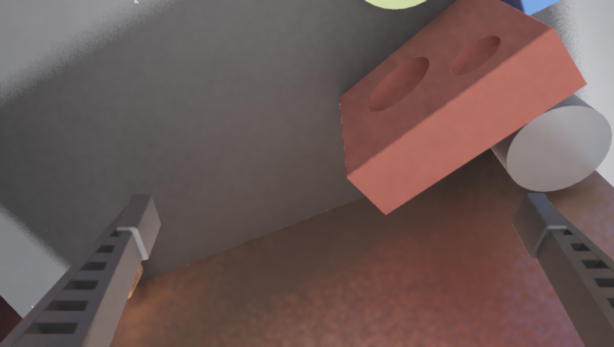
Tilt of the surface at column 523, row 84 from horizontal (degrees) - 0 degrees
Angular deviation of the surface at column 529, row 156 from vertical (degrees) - 90 degrees
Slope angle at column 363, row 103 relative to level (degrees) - 90 degrees
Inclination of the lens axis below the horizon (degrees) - 57 degrees
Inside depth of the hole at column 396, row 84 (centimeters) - 1.0 centimetres
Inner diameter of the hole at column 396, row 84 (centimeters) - 3.4 centimetres
